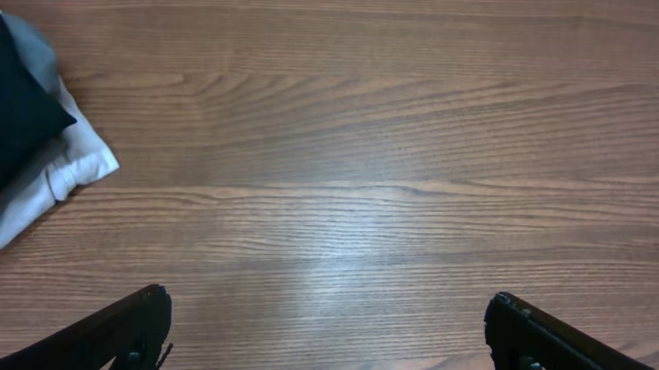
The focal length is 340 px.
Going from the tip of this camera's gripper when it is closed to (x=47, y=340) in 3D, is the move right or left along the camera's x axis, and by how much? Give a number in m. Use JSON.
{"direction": "left", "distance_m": 0.051}

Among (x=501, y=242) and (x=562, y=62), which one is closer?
(x=501, y=242)

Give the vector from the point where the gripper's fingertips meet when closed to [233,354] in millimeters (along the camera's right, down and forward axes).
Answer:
(-79, 105, 178)

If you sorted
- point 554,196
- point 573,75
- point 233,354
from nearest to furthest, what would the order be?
point 233,354 → point 554,196 → point 573,75

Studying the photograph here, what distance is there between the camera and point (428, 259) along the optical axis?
1.034 feet

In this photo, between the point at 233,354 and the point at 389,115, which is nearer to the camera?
the point at 233,354

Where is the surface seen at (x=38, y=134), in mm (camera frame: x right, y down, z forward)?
(-199, -35, 226)

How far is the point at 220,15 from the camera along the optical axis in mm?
370

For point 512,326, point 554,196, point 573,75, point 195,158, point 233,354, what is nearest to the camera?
point 512,326

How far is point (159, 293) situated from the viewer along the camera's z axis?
0.295ft

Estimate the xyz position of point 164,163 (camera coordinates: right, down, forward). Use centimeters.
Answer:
(-15.7, -2.1, 31.4)

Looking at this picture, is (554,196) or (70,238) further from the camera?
(554,196)

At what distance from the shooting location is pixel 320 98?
35.3 centimetres

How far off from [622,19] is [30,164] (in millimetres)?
669

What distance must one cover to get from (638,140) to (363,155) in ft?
1.07

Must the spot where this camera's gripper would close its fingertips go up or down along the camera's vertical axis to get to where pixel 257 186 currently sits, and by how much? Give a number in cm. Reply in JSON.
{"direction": "up", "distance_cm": 3.3}

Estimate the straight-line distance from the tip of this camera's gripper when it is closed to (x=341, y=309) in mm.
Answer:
212

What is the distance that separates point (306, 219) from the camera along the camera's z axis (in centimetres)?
31.3

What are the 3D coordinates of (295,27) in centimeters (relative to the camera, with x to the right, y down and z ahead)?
(-4.0, -18.0, 37.6)

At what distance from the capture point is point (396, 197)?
0.33m

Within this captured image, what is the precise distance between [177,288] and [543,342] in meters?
0.28

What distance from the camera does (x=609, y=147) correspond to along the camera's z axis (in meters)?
0.38

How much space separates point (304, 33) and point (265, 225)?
0.726 feet

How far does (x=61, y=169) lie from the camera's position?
271 mm

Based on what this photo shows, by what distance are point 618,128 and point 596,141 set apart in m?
0.04

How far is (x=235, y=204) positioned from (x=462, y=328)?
236mm

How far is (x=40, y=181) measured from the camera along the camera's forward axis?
26.2cm
